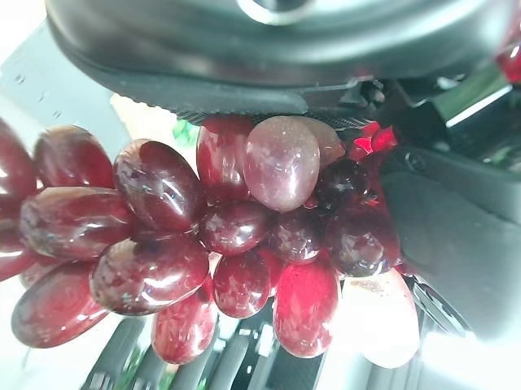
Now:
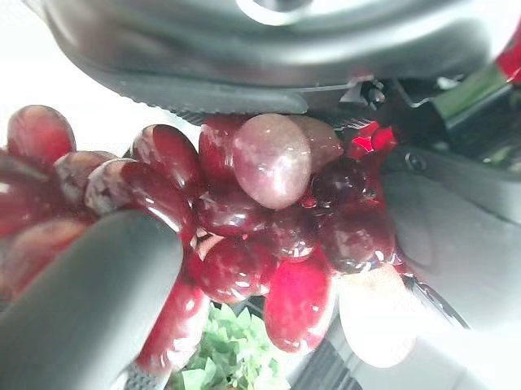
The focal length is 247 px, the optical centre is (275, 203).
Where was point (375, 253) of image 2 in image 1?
moved
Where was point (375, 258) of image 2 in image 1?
moved
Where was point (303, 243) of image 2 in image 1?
moved
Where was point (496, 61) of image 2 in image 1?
on the gripper
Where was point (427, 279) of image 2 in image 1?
on the gripper
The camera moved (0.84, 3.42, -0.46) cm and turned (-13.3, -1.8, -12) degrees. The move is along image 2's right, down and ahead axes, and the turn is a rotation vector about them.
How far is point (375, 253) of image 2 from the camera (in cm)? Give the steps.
Match in image 1: it moved, so can't triangulate
Estimated depth: about 7.6 cm
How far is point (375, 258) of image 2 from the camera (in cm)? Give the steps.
Match in image 1: it moved, so can't triangulate
Estimated depth: about 7.7 cm
